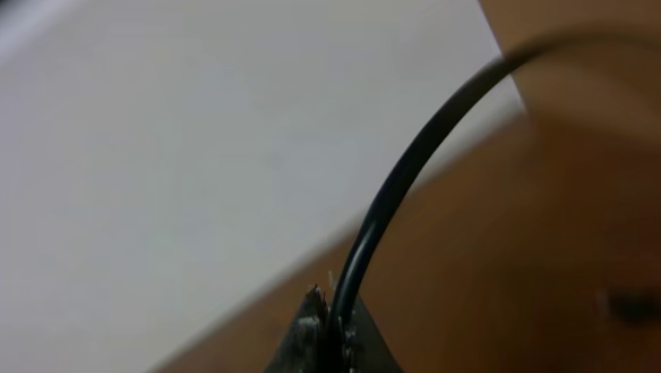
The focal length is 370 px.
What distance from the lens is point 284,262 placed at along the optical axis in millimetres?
452

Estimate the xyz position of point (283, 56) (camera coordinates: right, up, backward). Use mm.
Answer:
(-47, 130, -366)

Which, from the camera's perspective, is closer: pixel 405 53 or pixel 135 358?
pixel 405 53

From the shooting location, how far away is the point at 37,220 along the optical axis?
36.8 cm

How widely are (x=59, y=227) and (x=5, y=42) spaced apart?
0.18m

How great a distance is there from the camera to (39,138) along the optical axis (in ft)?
1.12

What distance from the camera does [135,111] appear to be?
35.3 cm

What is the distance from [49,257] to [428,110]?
44.7 centimetres

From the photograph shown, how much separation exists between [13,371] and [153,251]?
0.753ft

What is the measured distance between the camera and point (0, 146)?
1.106ft

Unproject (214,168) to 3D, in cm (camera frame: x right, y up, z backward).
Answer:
(-12.4, 1.9, -39.1)

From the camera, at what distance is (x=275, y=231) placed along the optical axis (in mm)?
434

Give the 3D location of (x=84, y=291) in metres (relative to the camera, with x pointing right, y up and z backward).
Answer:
(-0.279, -0.120, -0.407)

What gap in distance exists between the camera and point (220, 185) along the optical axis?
0.40 metres

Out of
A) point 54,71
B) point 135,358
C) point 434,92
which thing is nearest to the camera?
point 54,71

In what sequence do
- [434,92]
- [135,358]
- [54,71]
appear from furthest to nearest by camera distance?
1. [135,358]
2. [434,92]
3. [54,71]

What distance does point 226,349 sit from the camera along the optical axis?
443 millimetres

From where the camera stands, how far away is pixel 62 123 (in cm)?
34.2

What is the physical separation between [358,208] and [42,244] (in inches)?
13.65

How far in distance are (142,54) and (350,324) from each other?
350 millimetres

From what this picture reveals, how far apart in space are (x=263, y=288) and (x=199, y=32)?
29.9 centimetres

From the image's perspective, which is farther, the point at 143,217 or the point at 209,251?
the point at 209,251

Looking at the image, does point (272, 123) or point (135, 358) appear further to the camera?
point (135, 358)
